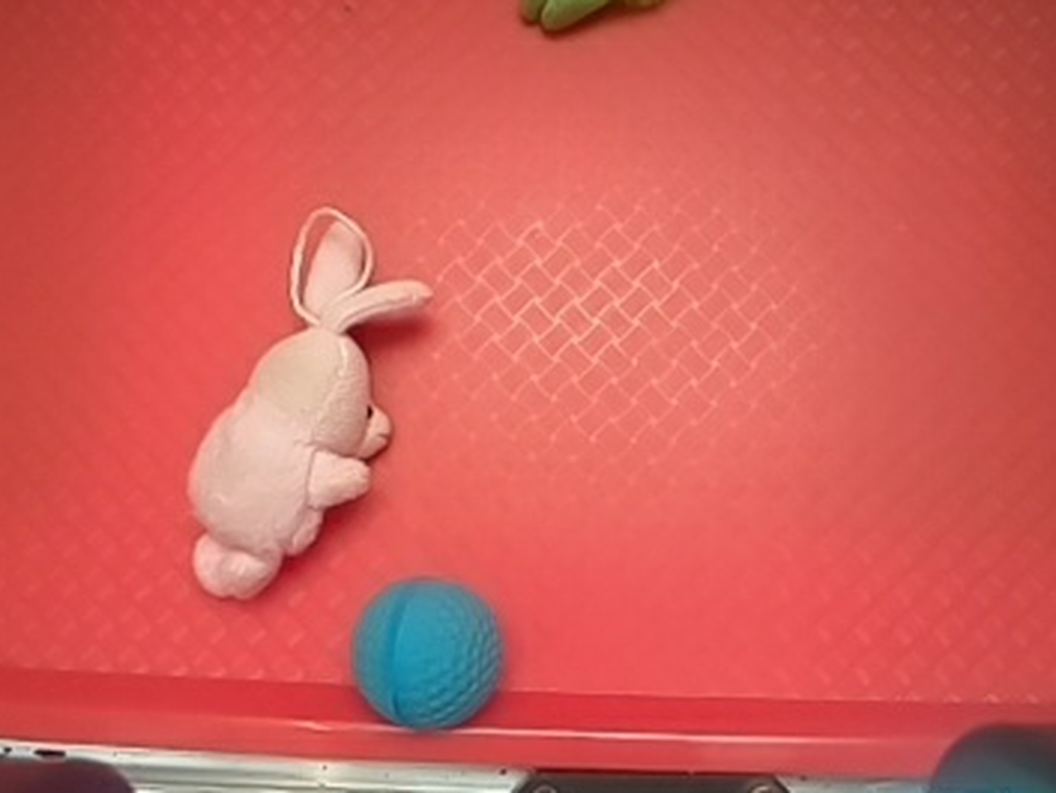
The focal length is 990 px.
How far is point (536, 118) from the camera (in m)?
0.32
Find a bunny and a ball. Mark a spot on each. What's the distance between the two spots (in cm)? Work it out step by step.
Bunny: pixel (288, 456), depth ≈ 28.2 cm
Ball: pixel (423, 653), depth ≈ 27.4 cm
Offset in the image plane ≈ 6.7 cm
Depth offset = 28.2 - 27.4 = 0.8 cm
Straight-line distance = √(offset in the image plane² + depth offset²) = √(6.7² + 0.8²) = 6.7 cm
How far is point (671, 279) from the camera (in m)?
0.31
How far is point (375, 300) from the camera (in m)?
0.29
